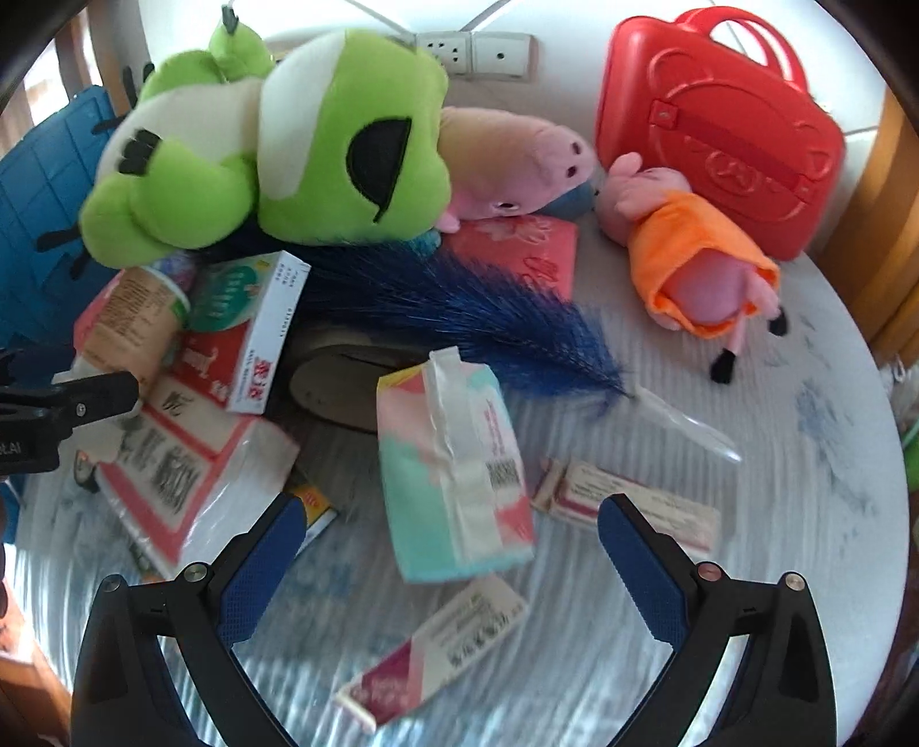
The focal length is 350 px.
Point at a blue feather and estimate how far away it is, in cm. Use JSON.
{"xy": [477, 322], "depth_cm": 15.0}
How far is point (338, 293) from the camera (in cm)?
15.3
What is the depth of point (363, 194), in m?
0.122
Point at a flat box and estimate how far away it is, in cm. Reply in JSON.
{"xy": [670, 508], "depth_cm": 15.5}
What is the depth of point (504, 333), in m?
0.151
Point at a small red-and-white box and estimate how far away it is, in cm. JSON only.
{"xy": [437, 650], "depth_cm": 13.5}
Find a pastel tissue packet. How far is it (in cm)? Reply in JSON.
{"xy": [454, 466], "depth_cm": 10.3}
